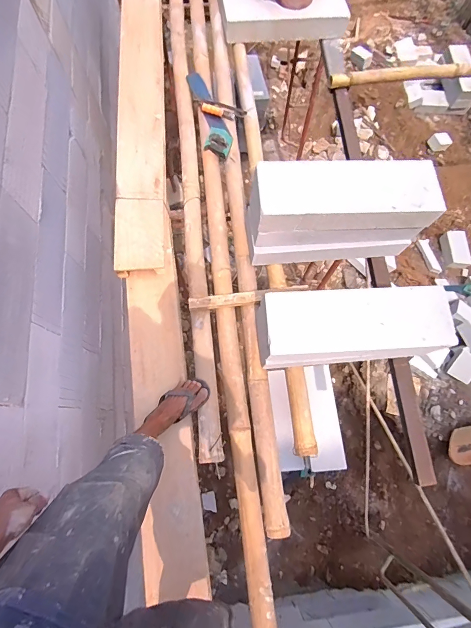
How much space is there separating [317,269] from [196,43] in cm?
177.7

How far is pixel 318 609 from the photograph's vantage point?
2.053 m

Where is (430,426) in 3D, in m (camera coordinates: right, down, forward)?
(1.306, 0.753, 2.279)

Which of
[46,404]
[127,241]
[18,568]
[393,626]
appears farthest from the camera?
[393,626]

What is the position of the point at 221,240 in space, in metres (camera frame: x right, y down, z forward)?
(-0.055, -0.280, 1.298)

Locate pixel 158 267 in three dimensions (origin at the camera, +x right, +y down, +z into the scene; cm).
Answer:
(-27.0, -16.5, 120.1)

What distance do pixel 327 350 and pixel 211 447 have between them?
0.463 m

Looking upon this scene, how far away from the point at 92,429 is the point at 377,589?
2.163 m

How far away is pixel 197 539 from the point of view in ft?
3.308

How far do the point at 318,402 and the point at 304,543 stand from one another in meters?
1.166

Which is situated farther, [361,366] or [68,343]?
[361,366]

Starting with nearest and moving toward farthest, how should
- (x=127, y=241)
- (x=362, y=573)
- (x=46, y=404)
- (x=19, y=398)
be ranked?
(x=19, y=398) → (x=46, y=404) → (x=127, y=241) → (x=362, y=573)

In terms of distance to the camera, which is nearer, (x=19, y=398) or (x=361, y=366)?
(x=19, y=398)

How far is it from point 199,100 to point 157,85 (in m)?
0.180

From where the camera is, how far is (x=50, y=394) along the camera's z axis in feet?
3.577

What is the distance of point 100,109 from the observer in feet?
6.065

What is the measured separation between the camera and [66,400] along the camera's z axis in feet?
3.896

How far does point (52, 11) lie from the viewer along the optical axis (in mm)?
1382

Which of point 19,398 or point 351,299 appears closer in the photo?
point 19,398

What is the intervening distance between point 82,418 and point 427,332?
4.138 feet

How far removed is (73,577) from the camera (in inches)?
17.90

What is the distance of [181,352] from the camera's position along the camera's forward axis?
119.9 centimetres

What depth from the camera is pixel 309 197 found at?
3.453 feet
